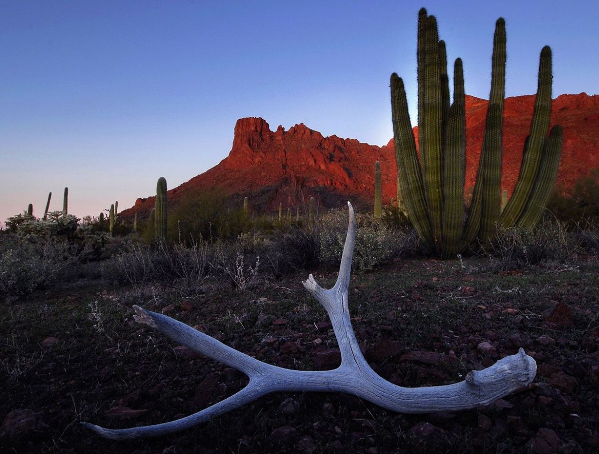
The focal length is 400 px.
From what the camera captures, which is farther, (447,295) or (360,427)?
(447,295)

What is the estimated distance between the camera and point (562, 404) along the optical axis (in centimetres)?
184

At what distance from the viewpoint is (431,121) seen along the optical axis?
28.7 ft

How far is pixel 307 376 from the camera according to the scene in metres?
1.88

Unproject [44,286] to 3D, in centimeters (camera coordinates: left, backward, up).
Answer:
(449, -702, -104)

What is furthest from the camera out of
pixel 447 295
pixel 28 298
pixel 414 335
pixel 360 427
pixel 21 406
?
pixel 28 298

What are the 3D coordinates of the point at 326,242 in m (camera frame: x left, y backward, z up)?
(-0.51, -7.46, -0.29)

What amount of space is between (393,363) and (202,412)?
1199 millimetres

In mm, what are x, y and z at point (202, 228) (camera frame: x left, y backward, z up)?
(3499, -14461, -37)

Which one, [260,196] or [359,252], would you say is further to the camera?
[260,196]

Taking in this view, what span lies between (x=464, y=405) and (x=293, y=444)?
0.76 metres

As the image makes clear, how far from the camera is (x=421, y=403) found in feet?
5.77

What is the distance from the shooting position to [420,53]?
352 inches

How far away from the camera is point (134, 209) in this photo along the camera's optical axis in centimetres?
6312

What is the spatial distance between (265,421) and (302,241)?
6.01 metres

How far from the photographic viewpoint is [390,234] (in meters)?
9.23

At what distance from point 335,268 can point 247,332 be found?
4339 mm

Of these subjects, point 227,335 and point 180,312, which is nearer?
point 227,335

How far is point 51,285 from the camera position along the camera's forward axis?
7.23 m

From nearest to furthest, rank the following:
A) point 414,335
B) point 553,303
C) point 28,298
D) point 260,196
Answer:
point 414,335 → point 553,303 → point 28,298 → point 260,196

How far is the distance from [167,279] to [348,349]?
5319 mm

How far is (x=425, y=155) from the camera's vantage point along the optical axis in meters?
8.83

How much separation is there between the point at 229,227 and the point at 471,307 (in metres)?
12.1
